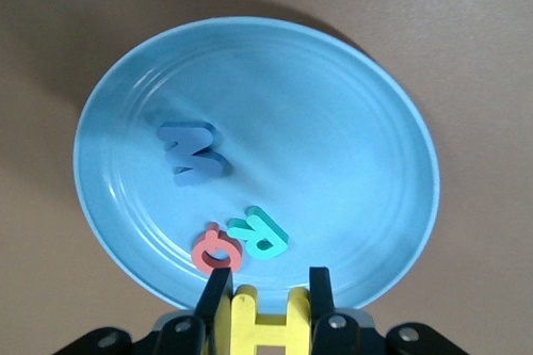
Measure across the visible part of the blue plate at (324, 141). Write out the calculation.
Real size ≈ 18.8 cm
Opposite edges: (75, 164), (436, 164)
Size in pixels = 436 − 75 = 361 px
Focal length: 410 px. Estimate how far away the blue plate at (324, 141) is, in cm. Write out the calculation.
Distance from the camera = focal length × real size / size in pixels = 410 × 18.8 / 361 = 21.4 cm
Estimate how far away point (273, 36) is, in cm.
19.5
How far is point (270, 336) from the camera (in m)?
0.149
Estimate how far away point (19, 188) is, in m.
0.259
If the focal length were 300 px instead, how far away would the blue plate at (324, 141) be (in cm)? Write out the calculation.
Distance from the camera = focal length × real size / size in pixels = 300 × 18.8 / 361 = 15.6 cm
